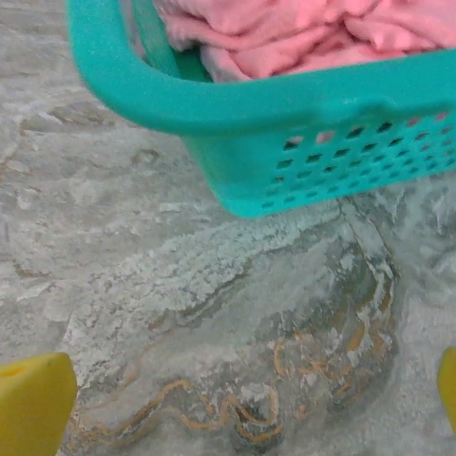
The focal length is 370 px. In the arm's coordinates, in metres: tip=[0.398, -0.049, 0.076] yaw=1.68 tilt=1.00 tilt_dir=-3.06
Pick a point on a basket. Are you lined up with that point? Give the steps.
Basket: pixel (261, 105)
Going straight down, the gripper lands at: (253, 400)
Error right in the picture ≈ 0.001 m
Error up in the picture ≈ 0.044 m
Picture right, in the arm's axes = (cos(yaw), sin(yaw)) = (cos(1.68), sin(1.68)) = (-0.109, 0.994)
Picture up, in the arm's axes = (-sin(yaw), cos(yaw)) = (-0.994, -0.109)
Move = error right × picture right + error up × picture up = 0.001 × (-0.109, 0.994) + 0.044 × (-0.994, -0.109) = (-0.044, -0.004) m
Goal = tip + move = (0.398, -0.049) + (-0.044, -0.004) = (0.354, -0.053) m
Length of the move = √((-0.044)² + (-0.004)²) = 0.044 m
Lined up (within 0.02 m)? 0.044 ≥ 0.02, so no
